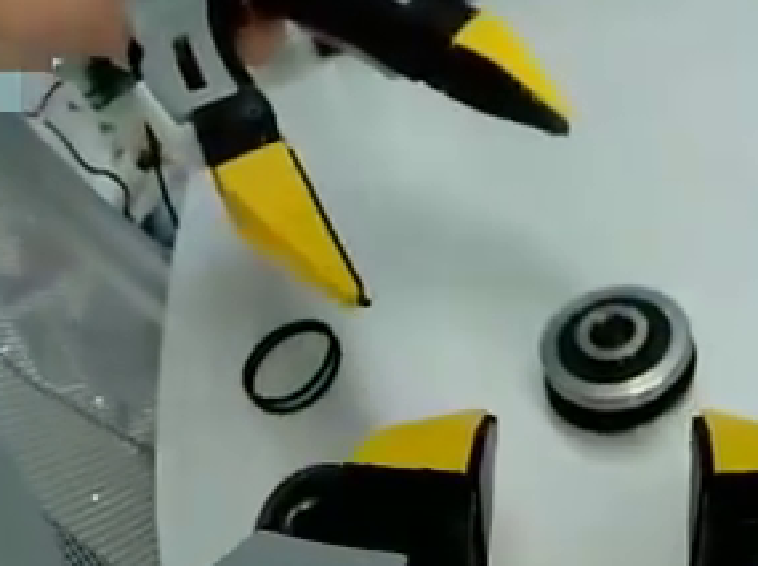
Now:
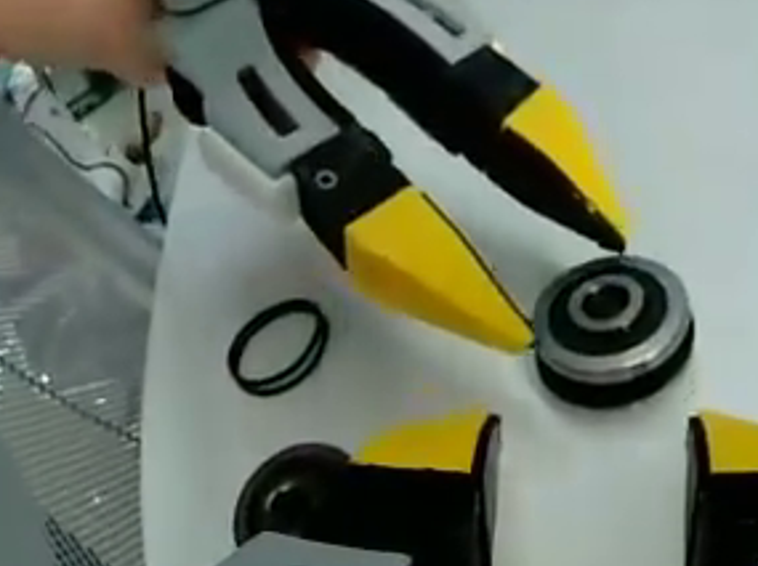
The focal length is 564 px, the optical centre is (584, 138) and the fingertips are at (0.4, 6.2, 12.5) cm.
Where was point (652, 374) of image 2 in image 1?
[657, 400]
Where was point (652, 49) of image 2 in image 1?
[658, 68]
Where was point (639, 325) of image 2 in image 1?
[644, 354]
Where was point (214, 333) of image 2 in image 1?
[226, 348]
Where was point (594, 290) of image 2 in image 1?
[601, 320]
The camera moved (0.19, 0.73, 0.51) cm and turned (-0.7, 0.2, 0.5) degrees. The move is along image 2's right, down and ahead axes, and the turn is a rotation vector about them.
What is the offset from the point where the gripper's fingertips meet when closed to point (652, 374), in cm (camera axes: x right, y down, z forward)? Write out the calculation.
Same point in image 1: (657, 400)
Lens distortion: too large to triangulate
Depth ≈ 12.7 cm
Right of the camera ≈ 1.6 cm
Down from the camera ≈ 5.7 cm
Offset = (right, down, depth) − fingertips = (1.6, 5.7, 12.7) − (0.4, 6.2, 12.5) = (1.2, -0.5, 0.2) cm
Between the fingers? yes
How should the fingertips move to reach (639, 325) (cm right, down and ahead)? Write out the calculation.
Same point in image 1: (644, 354)
Lens distortion: too large to triangulate
Depth ≈ 13.4 cm
Right of the camera ≈ 1.4 cm
Down from the camera ≈ 4.6 cm
Offset = (right, down, depth) − fingertips = (1.4, 4.6, 13.4) − (0.4, 6.2, 12.5) = (1.0, -1.6, 0.9) cm
Between the fingers? maybe
